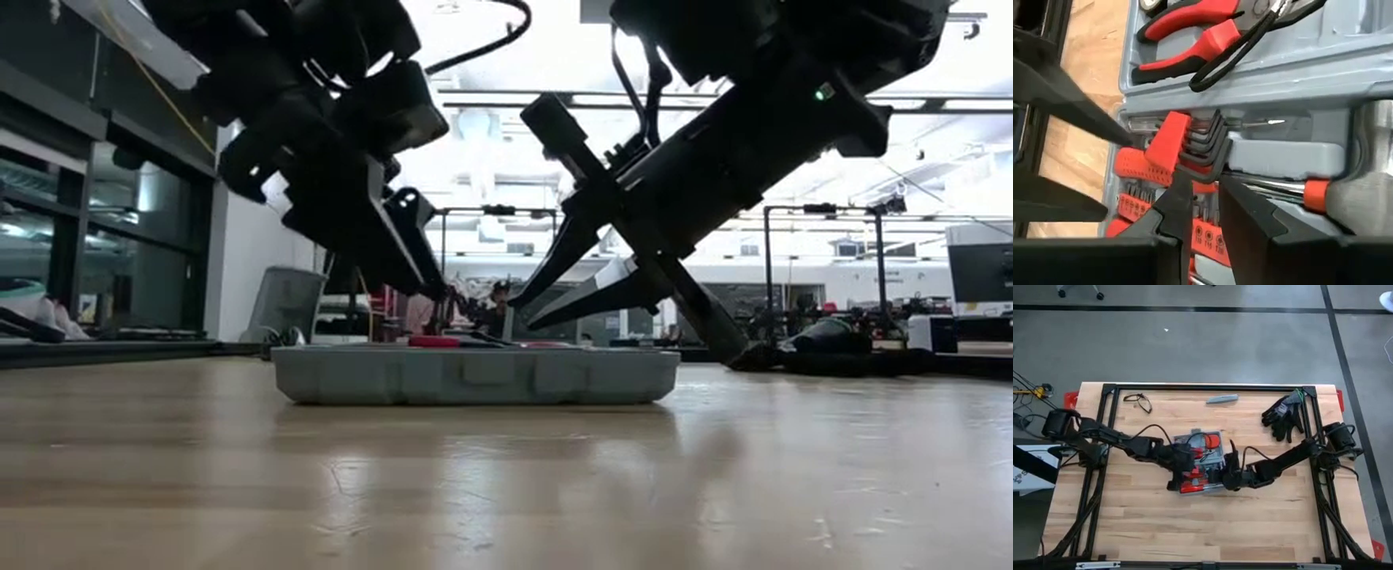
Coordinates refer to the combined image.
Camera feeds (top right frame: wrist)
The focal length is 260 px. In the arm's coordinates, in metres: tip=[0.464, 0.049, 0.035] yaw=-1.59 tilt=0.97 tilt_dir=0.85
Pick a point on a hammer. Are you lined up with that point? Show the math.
Hammer: at (1382, 190)
Where the gripper would land if lowered vertically: (1239, 188)
Offset right in the picture ≈ 0.055 m
Offset up in the picture ≈ -0.002 m
Picture right, in the arm's axes = (cos(yaw), sin(yaw)) = (cos(-1.59), sin(-1.59)) = (-0.019, -1.000)
Picture up, in the arm's axes = (-sin(yaw), cos(yaw)) = (1.000, -0.019)
Move = offset right × picture right + offset up × picture up = 0.055 × (-0.019, -1.000) + (-0.002) × (1.000, -0.019) = (-0.003, -0.055) m
Goal = tip + move = (0.464, 0.049) + (-0.003, -0.055) = (0.461, -0.006) m
Length of the move = √((-0.003)² + (-0.055)²) = 0.055 m
Lined up (within 0.02 m)? 0.055 ≥ 0.02, so no
